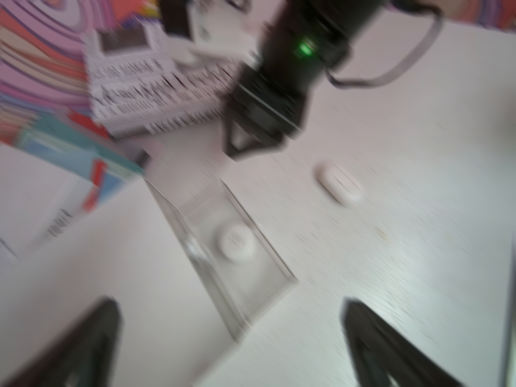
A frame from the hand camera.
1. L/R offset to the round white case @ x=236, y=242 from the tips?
Left: 5 mm
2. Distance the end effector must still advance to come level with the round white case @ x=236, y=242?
Around 168 mm
